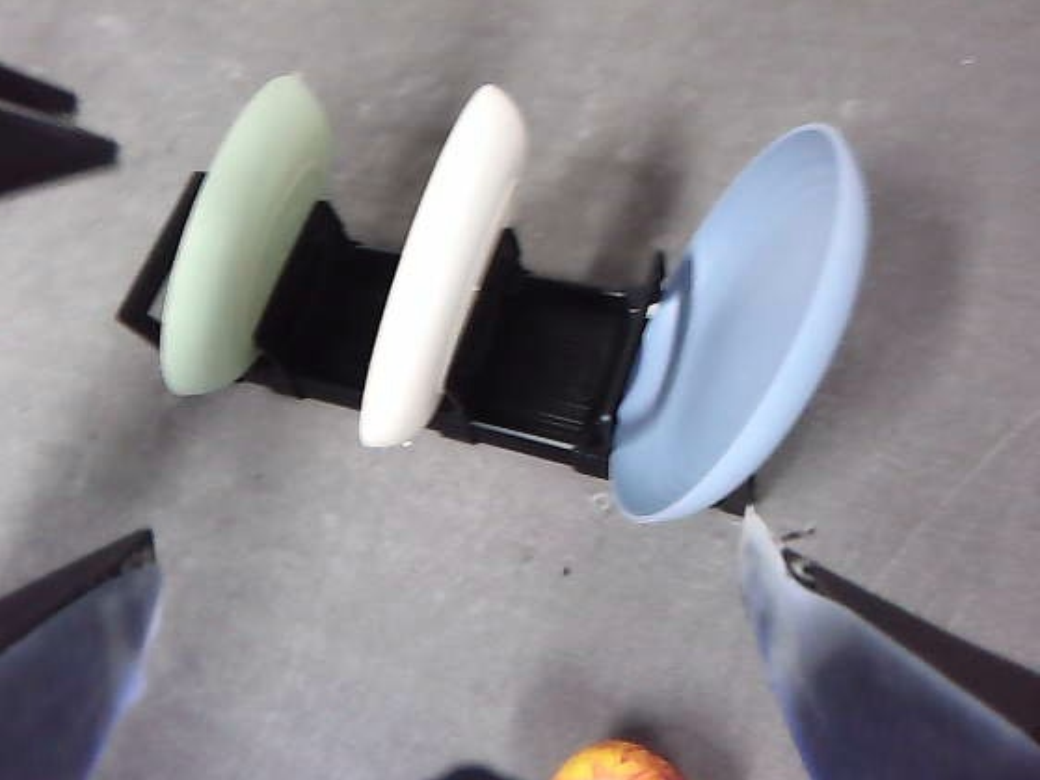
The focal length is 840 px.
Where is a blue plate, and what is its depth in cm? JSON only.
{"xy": [745, 330], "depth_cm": 40.8}
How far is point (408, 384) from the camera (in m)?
0.380
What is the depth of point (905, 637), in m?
0.098
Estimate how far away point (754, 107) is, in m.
0.556
